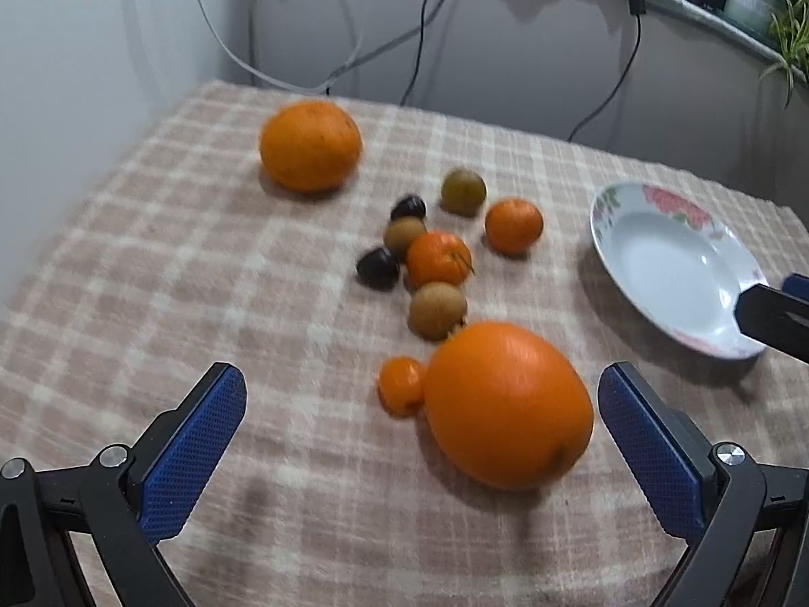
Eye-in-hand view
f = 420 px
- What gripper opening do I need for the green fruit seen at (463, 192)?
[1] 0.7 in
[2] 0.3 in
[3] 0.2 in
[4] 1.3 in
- 4
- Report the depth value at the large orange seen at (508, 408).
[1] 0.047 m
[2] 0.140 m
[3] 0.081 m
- 2
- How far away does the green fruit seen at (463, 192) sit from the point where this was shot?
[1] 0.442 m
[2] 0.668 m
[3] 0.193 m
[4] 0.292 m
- 4
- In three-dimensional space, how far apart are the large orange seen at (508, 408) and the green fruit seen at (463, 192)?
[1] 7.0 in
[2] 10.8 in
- 1
